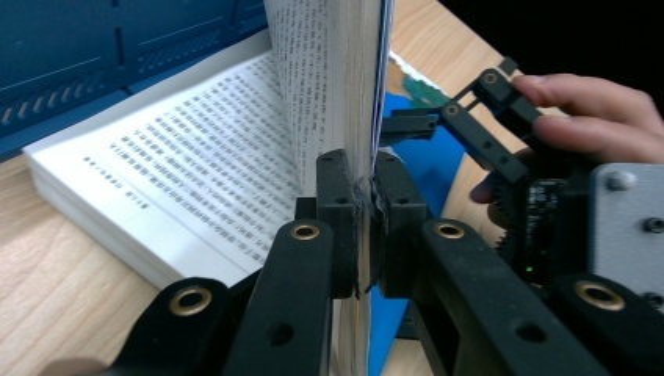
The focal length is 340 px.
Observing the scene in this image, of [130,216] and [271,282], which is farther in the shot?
[130,216]

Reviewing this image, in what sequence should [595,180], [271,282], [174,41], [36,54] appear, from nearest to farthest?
[271,282]
[595,180]
[36,54]
[174,41]

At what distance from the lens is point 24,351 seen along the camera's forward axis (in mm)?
132

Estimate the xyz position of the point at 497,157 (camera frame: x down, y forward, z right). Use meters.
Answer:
(-0.015, 0.159, 0.078)

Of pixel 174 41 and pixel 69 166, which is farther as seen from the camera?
pixel 174 41

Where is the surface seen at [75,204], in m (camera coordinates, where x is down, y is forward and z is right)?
(0.007, 0.148, -0.113)

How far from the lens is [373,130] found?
0.093m

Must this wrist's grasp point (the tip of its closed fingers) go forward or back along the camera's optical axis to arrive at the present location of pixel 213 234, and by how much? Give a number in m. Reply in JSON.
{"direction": "forward", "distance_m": 0.050}

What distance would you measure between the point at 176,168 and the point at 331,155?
0.288ft

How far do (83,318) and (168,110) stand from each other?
4.19 inches

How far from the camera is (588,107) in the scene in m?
0.160

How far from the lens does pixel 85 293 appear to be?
5.83 inches

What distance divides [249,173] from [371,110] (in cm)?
10.6

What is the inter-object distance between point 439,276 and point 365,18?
0.211ft

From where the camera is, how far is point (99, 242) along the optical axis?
159 mm

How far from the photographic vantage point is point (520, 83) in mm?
158

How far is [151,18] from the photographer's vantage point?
175 mm

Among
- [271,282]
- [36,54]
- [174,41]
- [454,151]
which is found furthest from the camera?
[454,151]

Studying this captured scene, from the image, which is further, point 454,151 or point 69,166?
point 454,151

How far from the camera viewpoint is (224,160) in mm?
180

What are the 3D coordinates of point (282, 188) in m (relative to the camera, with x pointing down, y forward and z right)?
(0.000, 0.184, -0.027)

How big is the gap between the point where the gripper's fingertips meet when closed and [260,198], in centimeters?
8.1

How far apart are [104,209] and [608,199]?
19.2 cm

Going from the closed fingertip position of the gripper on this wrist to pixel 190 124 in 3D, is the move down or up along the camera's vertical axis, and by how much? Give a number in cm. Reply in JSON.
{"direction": "up", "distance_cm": 3.0}

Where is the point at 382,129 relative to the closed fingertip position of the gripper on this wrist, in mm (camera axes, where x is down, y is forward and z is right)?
(-25, 63, 21)

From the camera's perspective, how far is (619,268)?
0.110 metres

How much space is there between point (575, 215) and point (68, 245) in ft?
0.721
